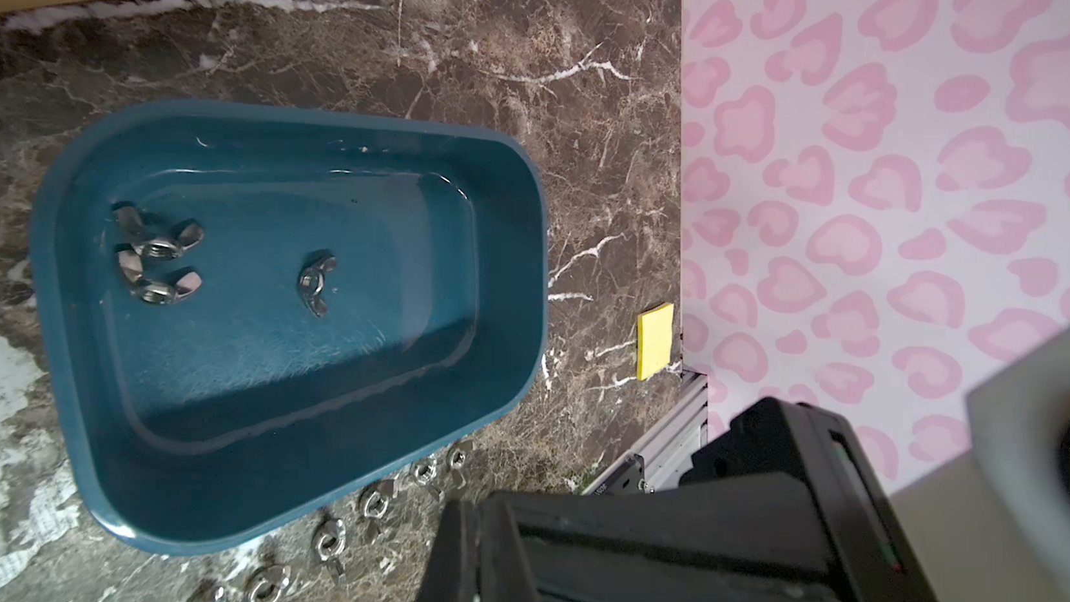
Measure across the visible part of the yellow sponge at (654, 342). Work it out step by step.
Real size ≈ 8.0 cm
Opposite edges: (654, 373), (655, 307)
Size in pixels = √((655 − 654)² + (373 − 307)²) = 66 px
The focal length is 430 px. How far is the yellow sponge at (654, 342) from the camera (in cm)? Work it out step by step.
Depth = focal length × real size / size in pixels = 430 × 8.0 / 66 = 52.1 cm
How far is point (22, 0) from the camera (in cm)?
13.7
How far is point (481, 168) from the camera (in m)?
0.29
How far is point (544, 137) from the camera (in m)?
0.38
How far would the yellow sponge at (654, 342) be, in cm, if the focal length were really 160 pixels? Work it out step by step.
Depth = focal length × real size / size in pixels = 160 × 8.0 / 66 = 19.4 cm
